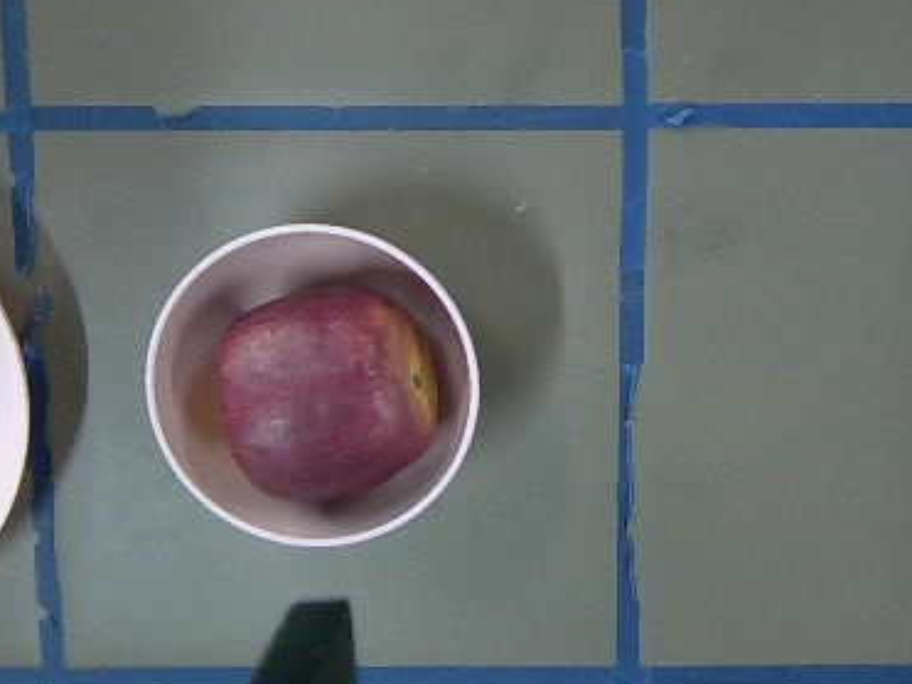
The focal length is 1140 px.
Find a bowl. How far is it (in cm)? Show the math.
Location: (264, 266)
Edges: (146, 385), (478, 385)
Apparent size = 478 - 146 = 332 px
Real size: about 11.8 cm
Depth = focal length * real size / apparent size = 1140 * 11.8 / 332 = 40.5 cm
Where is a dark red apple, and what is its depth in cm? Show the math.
Location: (323, 367)
Edges: (221, 419), (434, 366)
Apparent size = sqrt((434 - 221)^2 + (419 - 366)^2) = 219 px
Real size: about 7.6 cm
Depth = focal length * real size / apparent size = 1140 * 7.6 / 219 = 39.6 cm
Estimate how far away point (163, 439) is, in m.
0.41
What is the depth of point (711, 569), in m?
0.47
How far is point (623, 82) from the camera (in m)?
0.45
